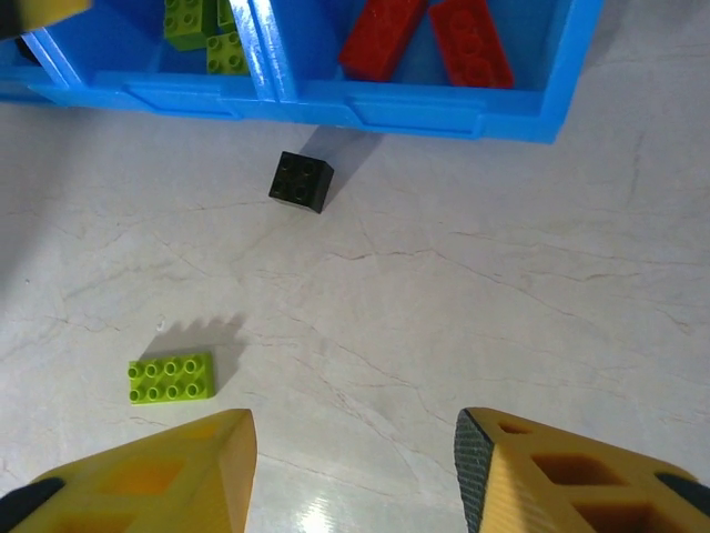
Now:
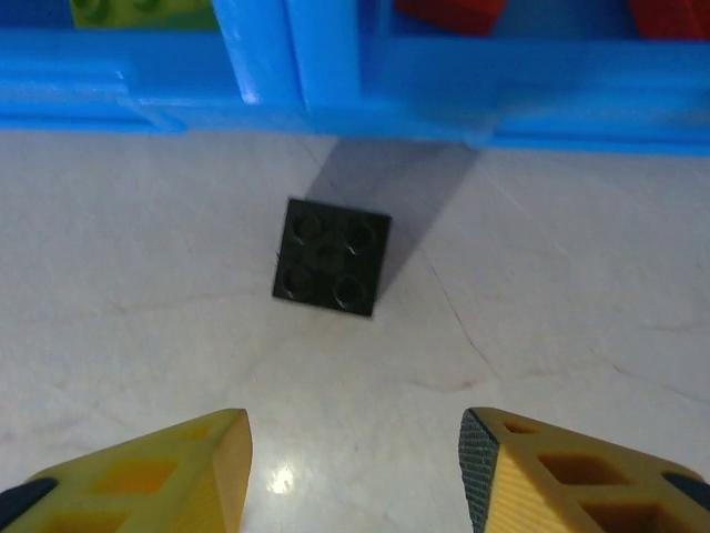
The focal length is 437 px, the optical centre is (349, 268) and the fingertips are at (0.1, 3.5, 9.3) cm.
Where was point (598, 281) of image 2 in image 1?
[432, 207]
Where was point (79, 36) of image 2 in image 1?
[208, 76]
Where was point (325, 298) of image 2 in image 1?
[290, 195]
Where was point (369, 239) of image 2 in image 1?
[313, 170]
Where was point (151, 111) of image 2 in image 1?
[229, 106]
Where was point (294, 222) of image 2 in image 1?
[283, 161]
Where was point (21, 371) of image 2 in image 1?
[150, 235]
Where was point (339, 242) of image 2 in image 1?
[300, 170]
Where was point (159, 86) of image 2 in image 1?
[231, 93]
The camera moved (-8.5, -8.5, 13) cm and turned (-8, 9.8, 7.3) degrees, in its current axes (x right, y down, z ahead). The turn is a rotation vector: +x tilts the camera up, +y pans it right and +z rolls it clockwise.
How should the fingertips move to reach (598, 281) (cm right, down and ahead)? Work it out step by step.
Same point in image 1: (432, 207)
Lens distortion: small
With the camera's turn undone = (432, 207) rotated by (8, -9.8, -7.3) degrees = (345, 139)
Parallax in x = 345 - 598 = -253 px
Pixels from centre = 345 - 349 = -4 px
Depth = (focal length · move right - pixels from centre · move ahead) / parallax = (437 · (-8.5) - (-4) · 13) / (-253) = (-3714.5 - (-52)) / (-253) = -3662.5 / (-253) = 14.5 cm
Right of the camera = (x - centre x) · depth / focal length = (598 - 349) · 14.5 / 437 = 8.3 cm
Down from the camera = (y - centre y) · depth / focal length = (281 - 268) · 14.5 / 437 = 0.4 cm
Offset = (right, down, depth) - fingertips = (8.3, 0.4, 14.5) - (0.1, 3.5, 9.3) = (8.2, -3.1, 5.2) cm
Between the fingers? no
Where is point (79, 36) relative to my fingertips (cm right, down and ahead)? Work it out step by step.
Same point in image 1: (208, 76)
Lens distortion: small
With the camera's turn undone = (208, 76) rotated by (8, -9.8, -7.3) degrees = (72, 6)
Parallax in y = 6 - 36 = -30 px
Pixels from centre = 6 - 268 = -262 px
Depth = (focal length · move down - pixels from centre · move ahead) / parallax = (437 · (-8.5) - (-262) · 13) / (-30) = (-3714.5 - (-3406)) / (-30) = -308.5 / (-30) = 10.3 cm
Right of the camera ≈ -6.5 cm
Down from the camera ≈ -5.6 cm
Offset = (right, down, depth) - fingertips = (-6.5, -5.6, 10.3) - (0.1, 3.5, 9.3) = (-6.6, -9.1, 1.0) cm
Between the fingers? no
